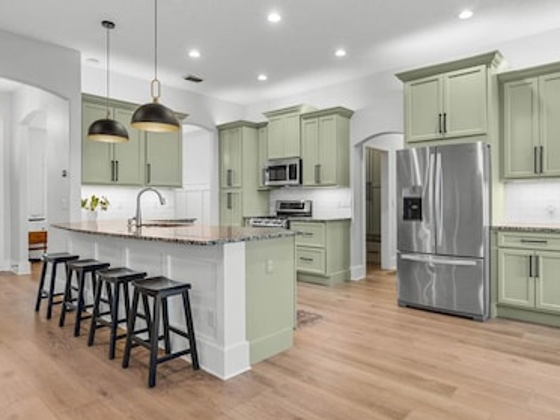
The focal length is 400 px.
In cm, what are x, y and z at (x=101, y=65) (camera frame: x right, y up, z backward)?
(-242, 199, -557)

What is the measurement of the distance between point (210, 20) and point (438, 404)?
393 centimetres

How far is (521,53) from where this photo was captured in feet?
14.0

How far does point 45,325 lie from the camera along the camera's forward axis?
156 inches

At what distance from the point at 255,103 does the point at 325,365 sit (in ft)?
18.3

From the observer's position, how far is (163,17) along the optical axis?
405 centimetres

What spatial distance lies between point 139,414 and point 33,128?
21.1ft

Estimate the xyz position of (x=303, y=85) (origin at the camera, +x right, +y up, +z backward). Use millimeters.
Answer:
(398, 2032, -6394)

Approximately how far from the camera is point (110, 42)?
4.74 m

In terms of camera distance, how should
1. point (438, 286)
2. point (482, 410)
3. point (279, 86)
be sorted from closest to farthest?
point (482, 410), point (438, 286), point (279, 86)

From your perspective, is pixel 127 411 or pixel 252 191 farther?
pixel 252 191

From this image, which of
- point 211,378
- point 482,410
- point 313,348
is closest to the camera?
point 482,410

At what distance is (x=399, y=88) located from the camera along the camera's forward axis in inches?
215

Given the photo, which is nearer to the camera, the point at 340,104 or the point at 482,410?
the point at 482,410

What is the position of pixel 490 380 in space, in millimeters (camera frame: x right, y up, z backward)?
(1409, -1132, -2613)

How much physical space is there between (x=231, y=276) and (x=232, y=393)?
728 millimetres

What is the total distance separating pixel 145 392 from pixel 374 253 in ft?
18.8

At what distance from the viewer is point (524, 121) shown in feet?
13.0

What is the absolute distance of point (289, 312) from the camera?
3263 millimetres

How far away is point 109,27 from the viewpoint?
14.1ft

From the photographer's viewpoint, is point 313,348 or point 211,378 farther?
point 313,348

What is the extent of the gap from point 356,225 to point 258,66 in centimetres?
271

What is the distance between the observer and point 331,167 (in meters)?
5.85
